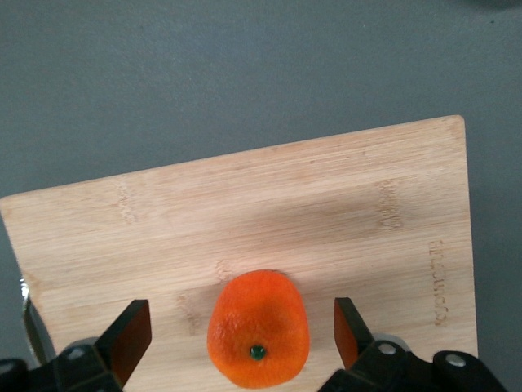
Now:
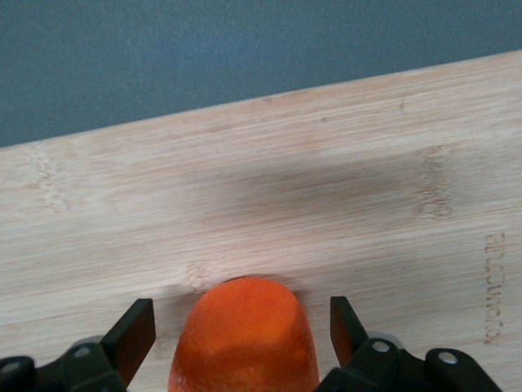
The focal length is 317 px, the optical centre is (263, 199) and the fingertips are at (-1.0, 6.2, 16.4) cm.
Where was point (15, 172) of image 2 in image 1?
[103, 196]
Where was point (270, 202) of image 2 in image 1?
[276, 218]
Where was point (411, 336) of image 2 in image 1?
[380, 319]
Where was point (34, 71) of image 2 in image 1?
[118, 129]
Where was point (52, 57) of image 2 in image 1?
[130, 120]
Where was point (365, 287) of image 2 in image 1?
[345, 280]
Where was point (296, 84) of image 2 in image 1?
[294, 137]
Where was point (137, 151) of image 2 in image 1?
[186, 182]
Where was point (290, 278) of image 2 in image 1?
[290, 272]
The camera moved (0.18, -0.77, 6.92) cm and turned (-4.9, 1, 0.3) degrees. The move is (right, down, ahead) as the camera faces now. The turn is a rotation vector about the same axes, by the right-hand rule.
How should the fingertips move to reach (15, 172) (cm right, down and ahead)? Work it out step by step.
Same point in image 1: (103, 196)
Lens distortion: small
Corrected for the turn = (103, 196) rotated by (4.9, -1, -0.3) degrees = (95, 170)
Disparity in x = 95 - 15 = 80 px
Pixels from centre = 95 - 263 = -168 px
Depth = (focal length · move right - pixels from centre · move ahead) / disparity = (317 · 0.18 - (-168) · 6.92) / 80 = (57.06 - (-1162.56)) / 80 = 1219.62 / 80 = 15.2 cm
Right of the camera ≈ -12.1 cm
Down from the camera ≈ -1.3 cm
Offset = (right, down, depth) - fingertips = (-12.1, -1.3, 15.2) - (-1.0, 6.2, 16.4) = (-11.1, -7.5, -1.2) cm
Between the fingers? no
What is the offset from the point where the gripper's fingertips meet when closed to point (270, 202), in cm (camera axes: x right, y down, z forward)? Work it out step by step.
Same point in image 1: (276, 218)
Lens distortion: small, but the point shifts too little to triangulate reliably
Estimated depth ≈ 15.4 cm
Right of the camera = (x - centre x) · depth / focal length = (270 - 263) · 15.4 / 317 = 0.3 cm
Down from the camera = (y - centre y) · depth / focal length = (202 - 199) · 15.4 / 317 = 0.1 cm
Offset = (right, down, depth) - fingertips = (0.3, 0.1, 15.4) - (-1.0, 6.2, 16.4) = (1.3, -6.1, -1.0) cm
Between the fingers? no
